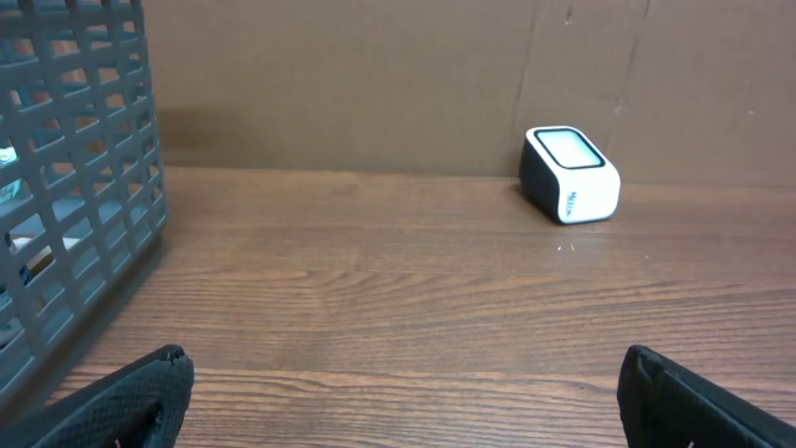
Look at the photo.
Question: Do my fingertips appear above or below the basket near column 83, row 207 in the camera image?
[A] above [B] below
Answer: [B] below

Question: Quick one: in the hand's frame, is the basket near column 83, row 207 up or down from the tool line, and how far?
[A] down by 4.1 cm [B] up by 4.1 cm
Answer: [A] down by 4.1 cm

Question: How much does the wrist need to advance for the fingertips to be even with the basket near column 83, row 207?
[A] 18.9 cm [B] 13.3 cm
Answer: [A] 18.9 cm

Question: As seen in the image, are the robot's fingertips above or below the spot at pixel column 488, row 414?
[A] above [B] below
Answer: [A] above

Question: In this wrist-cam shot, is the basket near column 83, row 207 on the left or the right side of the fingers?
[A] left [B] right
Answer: [A] left

